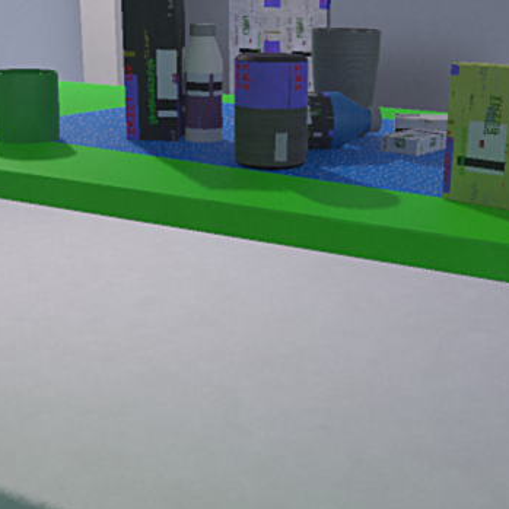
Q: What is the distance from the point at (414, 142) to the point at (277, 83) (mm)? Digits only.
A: 191
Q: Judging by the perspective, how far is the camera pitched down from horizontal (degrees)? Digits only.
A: 17
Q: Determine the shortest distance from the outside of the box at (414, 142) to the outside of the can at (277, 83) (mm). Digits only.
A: 113
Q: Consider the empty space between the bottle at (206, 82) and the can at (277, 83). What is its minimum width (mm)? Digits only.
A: 109
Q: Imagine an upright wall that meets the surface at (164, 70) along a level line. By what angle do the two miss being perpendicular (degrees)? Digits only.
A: 90
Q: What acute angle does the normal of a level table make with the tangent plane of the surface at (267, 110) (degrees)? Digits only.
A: 0
